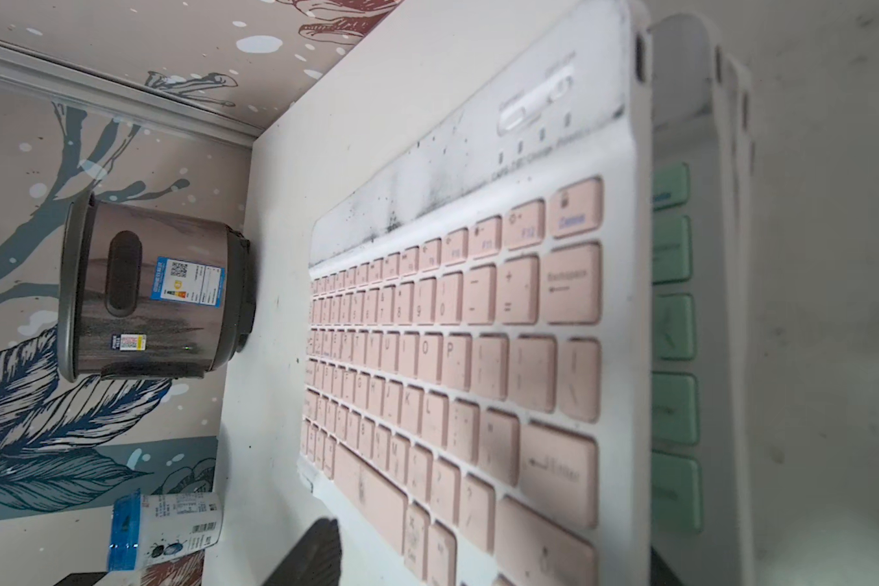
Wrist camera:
In the left-right direction, how far is the mint-green keypad located at [674, 389] from the fingers?
Options: 1.8 in right | 1.8 in left
Answer:
1.8 in right
How much more must the gripper move forward for its fingers to be level with the mint-green keypad located at [674, 389]? Use inches.
Answer:
0.7 in.
What is the up/down distance the TCP must travel in the tool frame to align with the mint-green keypad located at [674, 389]?
Options: 1.0 in down | 1.0 in up
Answer:
1.0 in up
